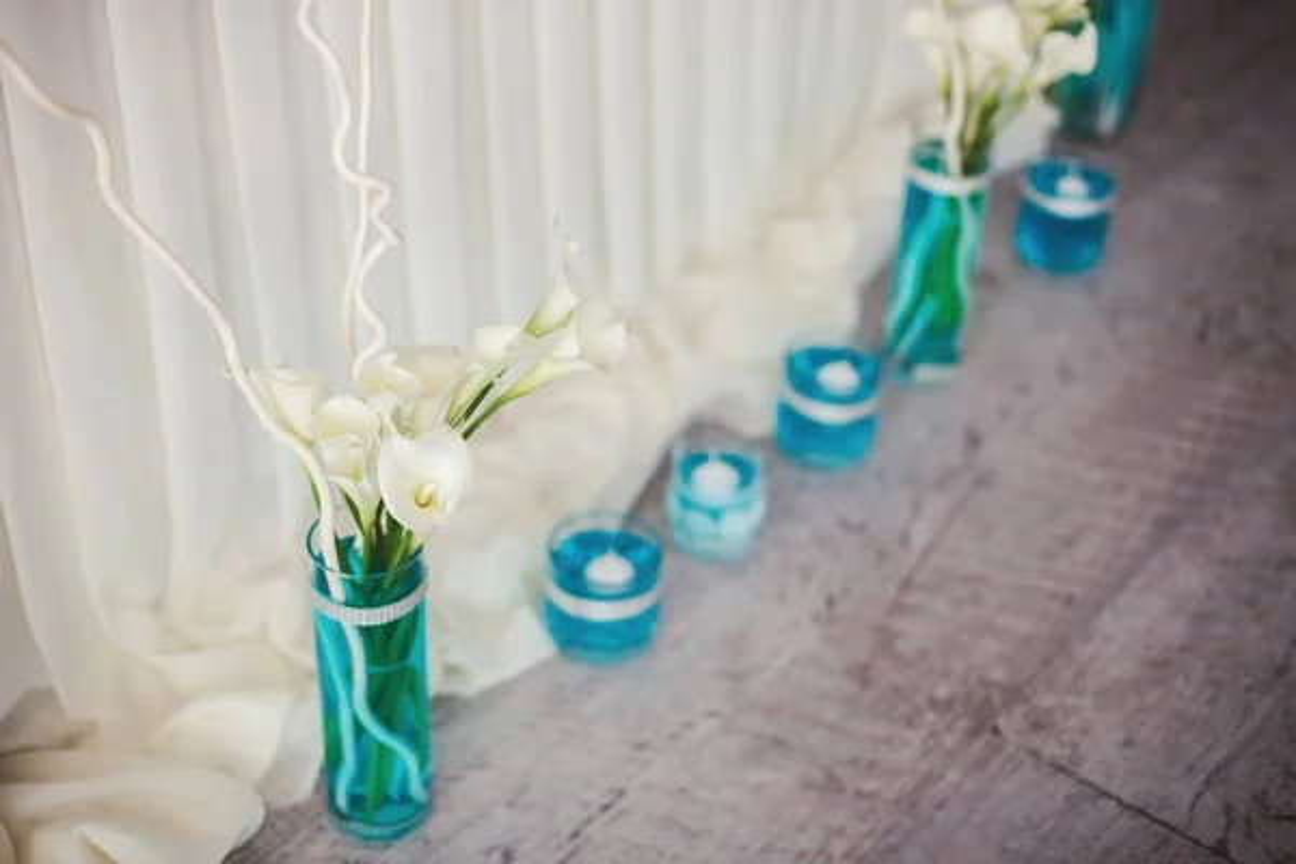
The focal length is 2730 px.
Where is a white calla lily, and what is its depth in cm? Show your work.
Pixel: (424, 478)
Endpoints: (402, 525), (446, 426)
Size in the image = sqrt((446 - 402)^2 + (525 - 426)^2) = 108 px
Actual size: about 7.5 cm
Depth = focal length * actual size / size in the image = 2730 * 7.5 / 108 = 189.6 cm
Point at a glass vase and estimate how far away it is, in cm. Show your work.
Pixel: (372, 692)
Endpoints: (351, 538), (385, 839)
Size in the image = sqrt((385 - 351)^2 + (839 - 538)^2) = 303 px
Actual size: about 23.2 cm
Depth = focal length * actual size / size in the image = 2730 * 23.2 / 303 = 209.0 cm
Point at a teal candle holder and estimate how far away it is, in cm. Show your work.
Pixel: (603, 586)
Endpoints: (599, 664), (608, 513)
Size in the image = sqrt((608 - 599)^2 + (664 - 513)^2) = 151 px
Actual size: about 12.9 cm
Depth = focal length * actual size / size in the image = 2730 * 12.9 / 151 = 233.2 cm
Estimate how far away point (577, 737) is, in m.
2.264
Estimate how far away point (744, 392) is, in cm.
263.0
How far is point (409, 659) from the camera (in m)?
2.091
